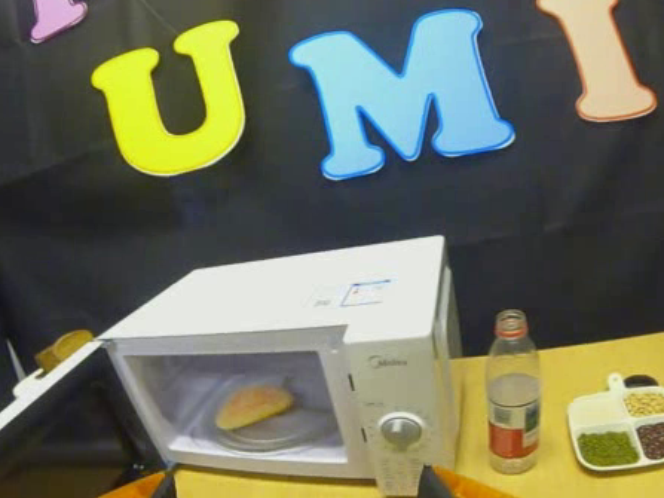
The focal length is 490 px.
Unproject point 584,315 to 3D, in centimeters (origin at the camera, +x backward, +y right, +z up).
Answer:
(-70.8, 42.6, -11.8)

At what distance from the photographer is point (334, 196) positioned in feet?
2.567

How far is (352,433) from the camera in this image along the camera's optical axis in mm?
465

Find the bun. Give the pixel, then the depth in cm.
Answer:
(256, 405), 63.4 cm

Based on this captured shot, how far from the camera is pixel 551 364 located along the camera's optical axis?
646mm

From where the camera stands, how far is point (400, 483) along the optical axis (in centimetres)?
44.5

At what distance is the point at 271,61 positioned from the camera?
0.752 metres

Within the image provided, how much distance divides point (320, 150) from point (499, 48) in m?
0.359

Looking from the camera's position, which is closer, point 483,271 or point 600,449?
point 600,449

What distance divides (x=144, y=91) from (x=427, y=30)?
0.520 m

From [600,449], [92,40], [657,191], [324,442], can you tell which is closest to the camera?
[600,449]

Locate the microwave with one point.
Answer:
(303, 363)

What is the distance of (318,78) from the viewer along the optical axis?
0.743 metres

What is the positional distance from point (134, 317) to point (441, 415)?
0.401 m

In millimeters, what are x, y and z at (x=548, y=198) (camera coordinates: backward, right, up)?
(-695, 345, 95)

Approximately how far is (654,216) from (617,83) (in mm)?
248

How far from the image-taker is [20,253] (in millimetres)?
915

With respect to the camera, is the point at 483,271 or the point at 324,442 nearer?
the point at 324,442

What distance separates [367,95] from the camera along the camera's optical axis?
0.732 metres
